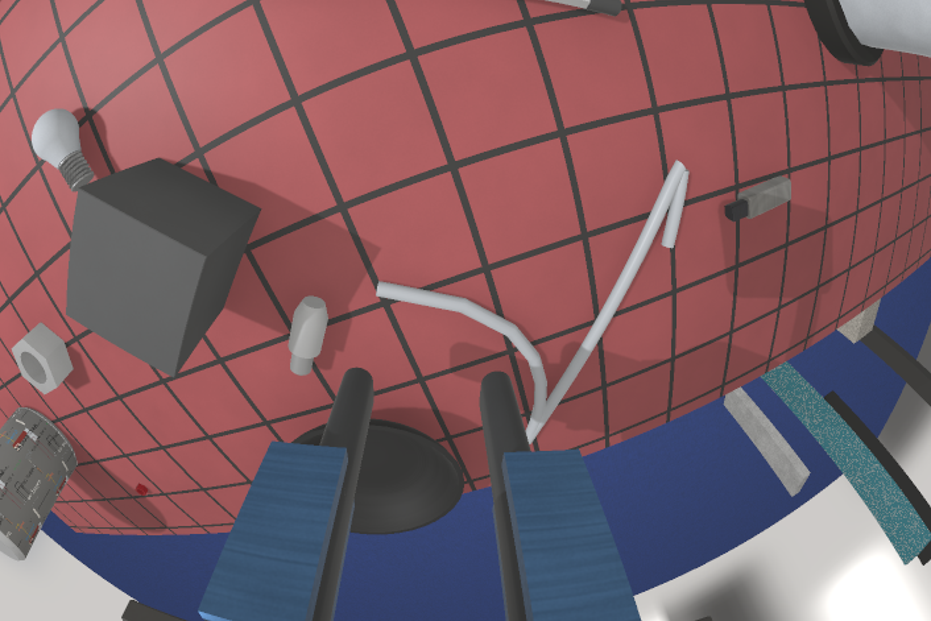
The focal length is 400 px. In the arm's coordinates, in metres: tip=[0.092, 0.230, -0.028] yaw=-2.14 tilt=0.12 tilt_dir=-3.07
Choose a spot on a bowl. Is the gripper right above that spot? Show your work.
Bowl: at (400, 479)
Going straight down, the gripper lands at: (421, 324)
Offset right in the picture ≈ -0.013 m
Offset up in the picture ≈ -0.112 m
Picture right, in the arm's axes = (cos(yaw), sin(yaw)) = (cos(-2.14), sin(-2.14)) = (-0.539, -0.842)
Picture up, in the arm's axes = (-sin(yaw), cos(yaw)) = (0.842, -0.539)
Move = offset right * picture right + offset up * picture up = -0.013 * (-0.539, -0.842) + (-0.112) * (0.842, -0.539) = (-0.087, 0.071) m
Target = tip + move = (0.092, 0.230) + (-0.087, 0.071) = (0.005, 0.301) m
Distance to move = sqrt((-0.087)^2 + 0.071^2) = 0.112 m
Lined up (within 0.02 m)? 0.112 >= 0.02, so no
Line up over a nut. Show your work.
Nut: at (46, 354)
Going straight down, the gripper lands at: (421, 324)
Offset right in the picture ≈ -0.227 m
Offset up in the picture ≈ -0.010 m
Picture right, in the arm's axes = (cos(yaw), sin(yaw)) = (cos(-2.14), sin(-2.14)) = (-0.539, -0.842)
Picture up, in the arm's axes = (-sin(yaw), cos(yaw)) = (0.842, -0.539)
Move = offset right * picture right + offset up * picture up = -0.227 * (-0.539, -0.842) + (-0.010) * (0.842, -0.539) = (0.114, 0.197) m
Target = tip + move = (0.092, 0.230) + (0.114, 0.197) = (0.206, 0.427) m
Distance to move = sqrt(0.114^2 + 0.197^2) = 0.228 m
Lined up before moving (within 0.02 m)? 0.228 >= 0.02, so no
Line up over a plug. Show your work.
Plug: at (307, 334)
Going straight down, the gripper lands at: (421, 324)
Offset right in the picture ≈ -0.050 m
Offset up in the picture ≈ 0.005 m (measured parallel to the ground, though from here the point appears below the landing spot)
Picture right, in the arm's axes = (cos(yaw), sin(yaw)) = (cos(-2.14), sin(-2.14)) = (-0.539, -0.842)
Picture up, in the arm's axes = (-sin(yaw), cos(yaw)) = (0.842, -0.539)
Move = offset right * picture right + offset up * picture up = -0.050 * (-0.539, -0.842) + 0.005 * (0.842, -0.539) = (0.031, 0.039) m
Target = tip + move = (0.092, 0.230) + (0.031, 0.039) = (0.123, 0.269) m
Distance to move = sqrt(0.031^2 + 0.039^2) = 0.050 m
Lined up before moving (within 0.02 m)? 0.050 >= 0.02, so no
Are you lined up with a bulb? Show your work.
Bulb: at (62, 147)
Going straight down, the gripper lands at: (421, 324)
Offset right in the picture ≈ -0.157 m
Offset up in the picture ≈ 0.101 m
Picture right, in the arm's axes = (cos(yaw), sin(yaw)) = (cos(-2.14), sin(-2.14)) = (-0.539, -0.842)
Picture up, in the arm's axes = (-sin(yaw), cos(yaw)) = (0.842, -0.539)
Move = offset right * picture right + offset up * picture up = -0.157 * (-0.539, -0.842) + 0.101 * (0.842, -0.539) = (0.170, 0.078) m
Target = tip + move = (0.092, 0.230) + (0.170, 0.078) = (0.262, 0.308) m
Distance to move = sqrt(0.170^2 + 0.078^2) = 0.187 m
Lined up (within 0.02 m)? 0.187 >= 0.02, so no
